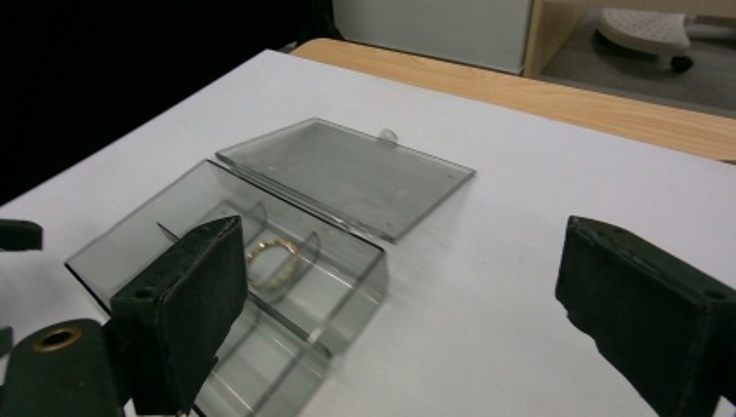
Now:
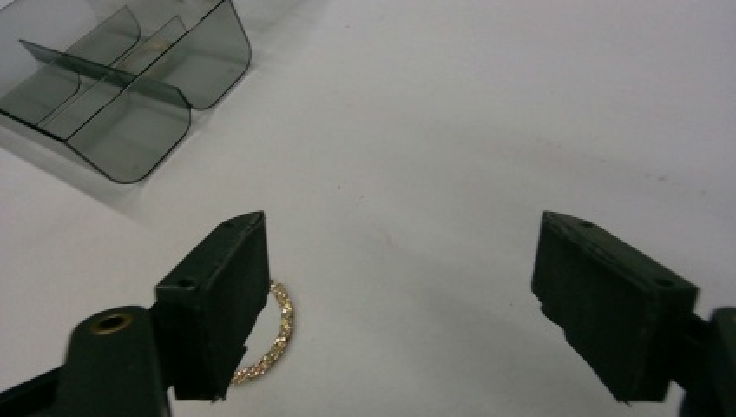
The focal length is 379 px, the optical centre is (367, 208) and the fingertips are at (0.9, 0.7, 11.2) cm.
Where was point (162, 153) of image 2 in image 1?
[297, 405]
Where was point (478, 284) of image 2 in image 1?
out of view
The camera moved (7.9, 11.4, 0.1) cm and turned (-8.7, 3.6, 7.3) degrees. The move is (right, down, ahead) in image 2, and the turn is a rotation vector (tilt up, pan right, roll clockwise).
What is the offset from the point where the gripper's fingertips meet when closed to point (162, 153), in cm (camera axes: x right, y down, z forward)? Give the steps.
Match in image 1: (297, 405)
Lens distortion: small
Without the rotation = (297, 405) rotated by (8.7, -3.6, -7.3) degrees = (298, 347)
Disparity in y = 347 - 153 = 194 px
Pixels from centre = 347 - 208 = 139 px
Depth = (focal length * move down - pixels from centre * move ahead) / disparity = (379 * 11.4 - 139 * 0.1) / 194 = (4320.6 - 13.9) / 194 = 4306.7 / 194 = 22.2 cm
Right of the camera = (x - centre x) * depth / focal length = (162 - 367) * 22.2 / 379 = -12.0 cm
Down from the camera = (y - centre y) * depth / focal length = (153 - 208) * 22.2 / 379 = -3.2 cm
Offset = (right, down, depth) - fingertips = (-12.0, -3.2, 22.2) - (0.9, 0.7, 11.2) = (-12.9, -3.9, 11.0) cm
Between the fingers? no
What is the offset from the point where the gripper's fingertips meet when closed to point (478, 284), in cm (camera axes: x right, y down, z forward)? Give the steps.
Match in image 1: out of view, so can't triangulate
Depth: about 14.9 cm
Right of the camera = (x - centre x) * depth / focal length = (478 - 367) * 14.9 / 379 = 4.4 cm
Down from the camera = (y - centre y) * depth / focal length = (284 - 208) * 14.9 / 379 = 3.0 cm
Offset = (right, down, depth) - fingertips = (4.4, 3.0, 14.9) - (0.9, 0.7, 11.2) = (3.5, 2.3, 3.7) cm
Between the fingers? no
